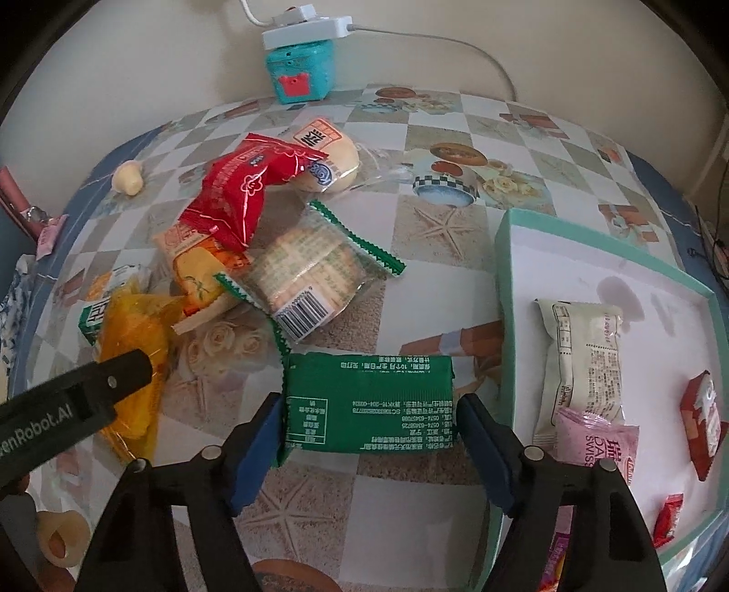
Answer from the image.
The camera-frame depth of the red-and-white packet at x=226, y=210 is 13.5 cm.
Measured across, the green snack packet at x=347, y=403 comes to 3.9 cm.
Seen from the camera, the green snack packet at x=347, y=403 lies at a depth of 10.7 cm.
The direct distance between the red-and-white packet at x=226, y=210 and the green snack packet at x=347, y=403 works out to 12.3 cm.
